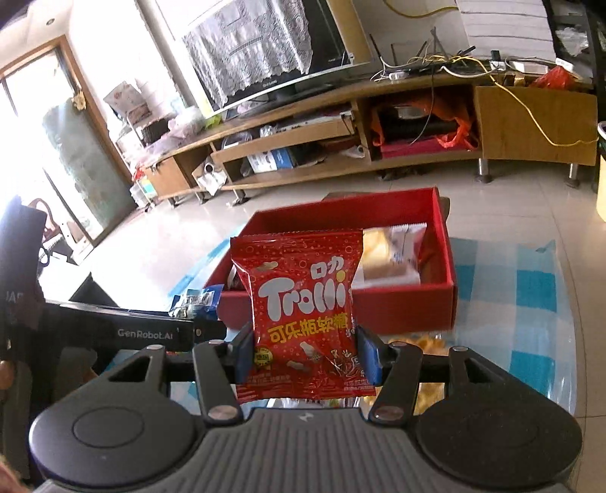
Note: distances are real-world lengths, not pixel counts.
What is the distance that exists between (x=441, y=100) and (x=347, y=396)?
97.6 centimetres

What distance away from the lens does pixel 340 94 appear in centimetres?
82.8

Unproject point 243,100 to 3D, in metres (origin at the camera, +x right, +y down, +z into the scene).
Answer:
(-0.293, -0.768, 1.158)

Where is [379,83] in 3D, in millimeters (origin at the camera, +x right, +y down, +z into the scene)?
(246, -596, 783)

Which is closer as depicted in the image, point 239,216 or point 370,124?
point 370,124

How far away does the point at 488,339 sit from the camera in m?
0.233

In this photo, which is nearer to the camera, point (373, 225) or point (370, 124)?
point (373, 225)

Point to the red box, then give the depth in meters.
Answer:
[402, 307], 0.245 meters

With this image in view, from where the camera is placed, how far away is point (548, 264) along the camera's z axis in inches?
10.15

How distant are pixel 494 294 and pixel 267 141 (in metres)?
0.988

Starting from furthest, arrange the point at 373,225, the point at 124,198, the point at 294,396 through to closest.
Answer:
the point at 124,198
the point at 373,225
the point at 294,396

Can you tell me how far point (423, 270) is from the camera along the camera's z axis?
1.082 ft

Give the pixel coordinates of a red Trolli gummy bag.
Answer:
(303, 303)

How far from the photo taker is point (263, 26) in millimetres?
853

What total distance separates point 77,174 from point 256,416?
10.348ft

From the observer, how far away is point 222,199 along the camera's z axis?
1.558m

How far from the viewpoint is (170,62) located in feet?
4.294

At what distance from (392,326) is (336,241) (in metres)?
0.174

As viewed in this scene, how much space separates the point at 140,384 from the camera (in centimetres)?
6.0
